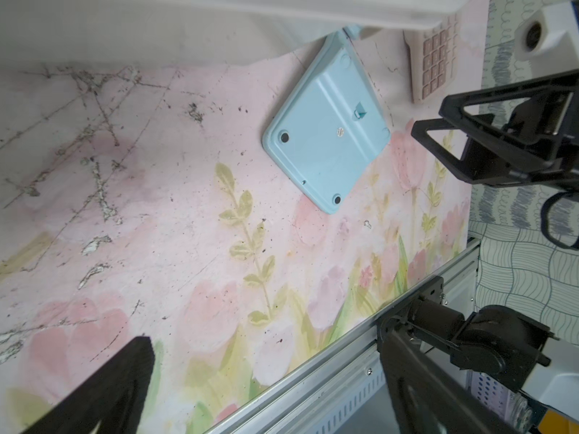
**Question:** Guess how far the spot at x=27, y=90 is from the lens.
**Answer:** 121 mm

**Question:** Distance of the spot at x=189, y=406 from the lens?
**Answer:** 213 mm

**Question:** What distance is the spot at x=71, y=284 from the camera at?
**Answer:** 147 mm

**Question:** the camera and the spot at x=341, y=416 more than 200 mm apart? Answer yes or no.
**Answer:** yes

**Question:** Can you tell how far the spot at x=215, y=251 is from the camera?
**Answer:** 207 mm

